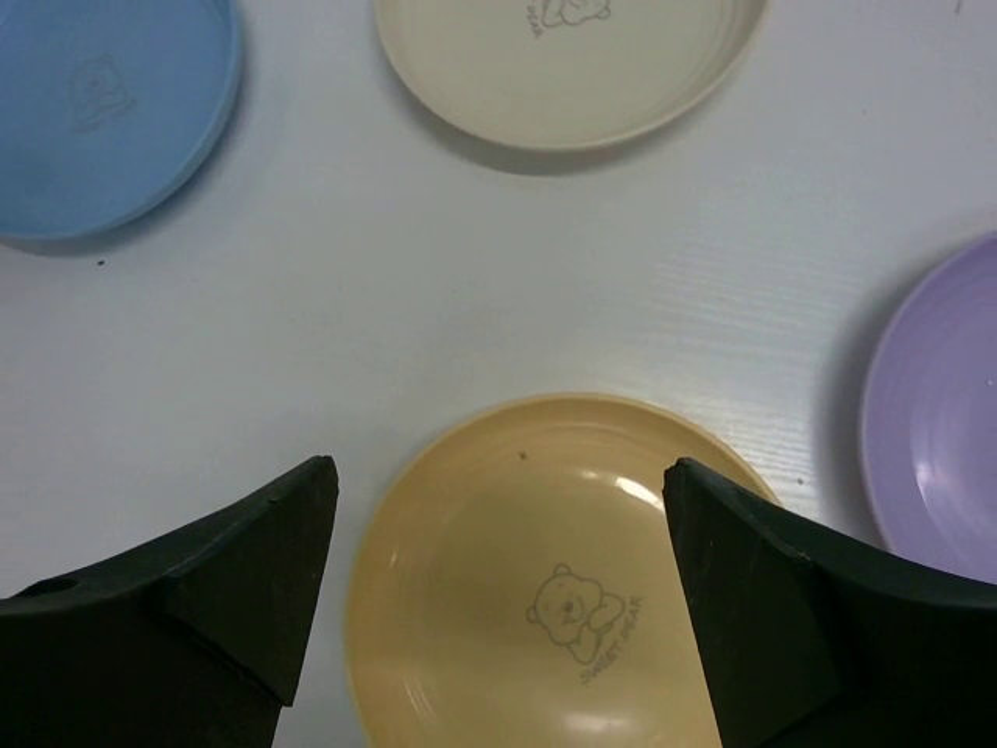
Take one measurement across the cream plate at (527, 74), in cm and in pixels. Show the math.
True size ≈ 15.9 cm
Opposite edges: (399, 75), (723, 75)
Apparent size = 723 - 399 = 324 px
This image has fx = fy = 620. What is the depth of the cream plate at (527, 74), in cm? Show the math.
Distance from the camera = focal length * true size / apparent size = 620 * 15.9 / 324 = 30.4 cm
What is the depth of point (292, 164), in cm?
32.8
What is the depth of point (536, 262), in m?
0.301
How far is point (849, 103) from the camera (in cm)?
29.4
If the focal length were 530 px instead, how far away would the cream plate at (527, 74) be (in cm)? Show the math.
Distance from the camera = focal length * true size / apparent size = 530 * 15.9 / 324 = 26.0 cm
